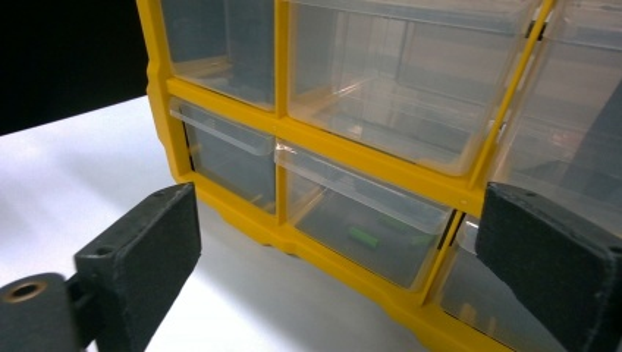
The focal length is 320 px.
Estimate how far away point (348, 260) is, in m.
0.237
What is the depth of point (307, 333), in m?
0.213
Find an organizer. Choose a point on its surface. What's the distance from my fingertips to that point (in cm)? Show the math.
Where the fingertips would meet: at (335, 194), depth ~ 11.2 cm
Organizer: at (401, 63), depth ~ 15.0 cm
Ahead = object depth - fingertip depth = 15.0 - 11.2 = 3.8 cm
Right of the fingertips ~ 3.4 cm
Down from the fingertips ~ -5.9 cm
Distance = sqrt(ahead**2 + right**2 + down**2) = sqrt(3.8**2 + 3.4**2 + (-5.9)**2) = 7.8 cm
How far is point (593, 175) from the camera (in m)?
0.122
